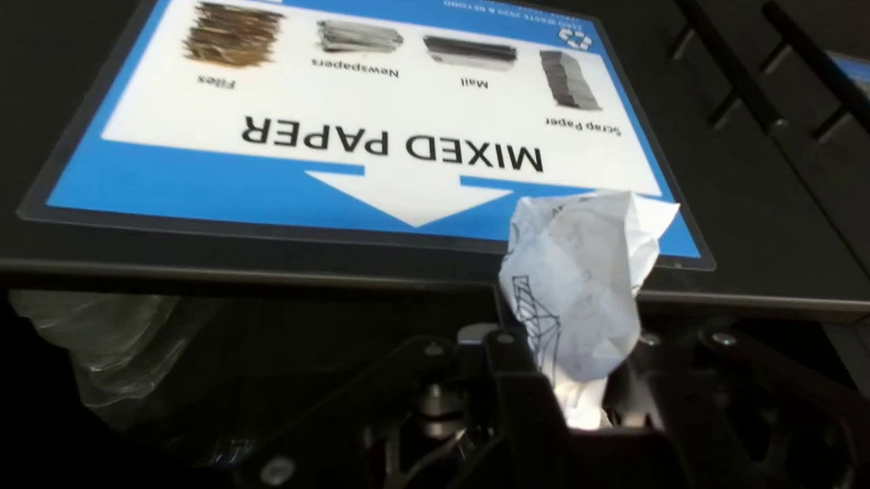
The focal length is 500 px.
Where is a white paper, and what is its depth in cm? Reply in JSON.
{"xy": [581, 257], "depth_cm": 13.5}
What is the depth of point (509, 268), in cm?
14.7
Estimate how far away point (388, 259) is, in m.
0.202
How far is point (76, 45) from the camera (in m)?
0.238
